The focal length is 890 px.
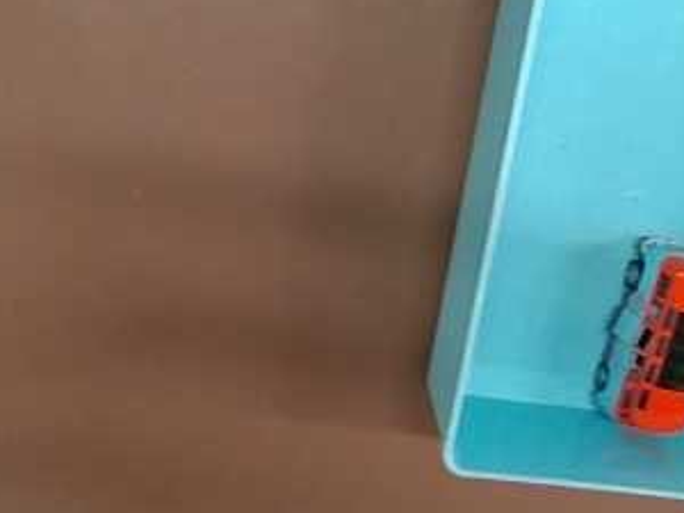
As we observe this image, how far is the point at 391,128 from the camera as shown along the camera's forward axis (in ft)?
1.83

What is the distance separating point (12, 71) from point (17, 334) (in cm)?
16.7

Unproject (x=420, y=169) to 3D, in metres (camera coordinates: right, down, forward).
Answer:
(0.049, -0.055, 0.566)

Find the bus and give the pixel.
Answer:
(669, 345)

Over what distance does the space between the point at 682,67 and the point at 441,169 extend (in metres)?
0.17

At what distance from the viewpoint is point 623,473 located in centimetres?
55.3

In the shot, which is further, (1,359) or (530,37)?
(1,359)

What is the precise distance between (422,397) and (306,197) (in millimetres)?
158

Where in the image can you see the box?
(518, 153)

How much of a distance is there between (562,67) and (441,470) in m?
0.28

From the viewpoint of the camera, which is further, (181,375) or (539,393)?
(539,393)

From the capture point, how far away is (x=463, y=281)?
0.53 meters

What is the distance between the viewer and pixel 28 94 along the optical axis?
0.53m

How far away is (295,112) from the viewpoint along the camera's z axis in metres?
0.55

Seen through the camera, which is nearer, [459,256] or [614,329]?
[459,256]

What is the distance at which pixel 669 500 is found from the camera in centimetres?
63.8

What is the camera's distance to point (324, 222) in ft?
1.86

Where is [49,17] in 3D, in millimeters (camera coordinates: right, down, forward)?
(-176, -144, 517)

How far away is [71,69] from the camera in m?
0.53
